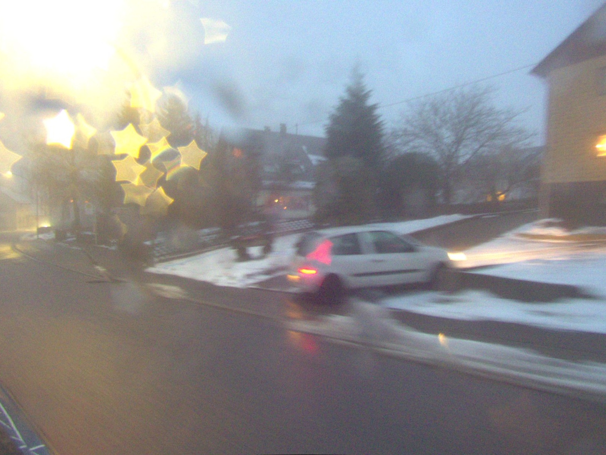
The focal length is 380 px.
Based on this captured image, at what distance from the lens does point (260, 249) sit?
45.8ft

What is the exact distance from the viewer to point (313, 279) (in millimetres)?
7055

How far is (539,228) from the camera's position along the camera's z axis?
46.8 feet

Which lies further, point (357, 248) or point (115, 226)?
point (115, 226)

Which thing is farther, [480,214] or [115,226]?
[115,226]

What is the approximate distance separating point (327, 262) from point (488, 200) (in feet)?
71.2

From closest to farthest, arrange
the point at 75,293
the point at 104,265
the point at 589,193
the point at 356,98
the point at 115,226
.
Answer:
the point at 356,98, the point at 75,293, the point at 104,265, the point at 589,193, the point at 115,226

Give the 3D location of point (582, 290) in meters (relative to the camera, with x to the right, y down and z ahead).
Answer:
(4.13, 0.90, 5.55)

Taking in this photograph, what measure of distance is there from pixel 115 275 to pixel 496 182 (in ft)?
74.4

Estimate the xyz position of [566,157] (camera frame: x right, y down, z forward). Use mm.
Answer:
(12715, -3292, 18113)

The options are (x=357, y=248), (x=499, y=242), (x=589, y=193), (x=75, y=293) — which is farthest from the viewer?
(x=589, y=193)

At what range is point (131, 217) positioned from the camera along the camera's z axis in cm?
2318

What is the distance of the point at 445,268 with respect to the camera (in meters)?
7.75

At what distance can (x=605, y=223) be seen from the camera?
1675 cm

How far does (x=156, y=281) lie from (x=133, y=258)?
7638 mm

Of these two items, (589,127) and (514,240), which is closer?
(514,240)

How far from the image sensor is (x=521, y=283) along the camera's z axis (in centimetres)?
611

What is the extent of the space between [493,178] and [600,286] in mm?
20318

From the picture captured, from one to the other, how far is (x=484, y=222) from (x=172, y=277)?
15657mm

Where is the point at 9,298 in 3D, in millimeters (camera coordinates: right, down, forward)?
(-6728, 1582, 8714)

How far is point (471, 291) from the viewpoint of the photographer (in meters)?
6.48

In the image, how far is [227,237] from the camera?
15.3 m

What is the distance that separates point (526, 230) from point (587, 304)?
406 inches
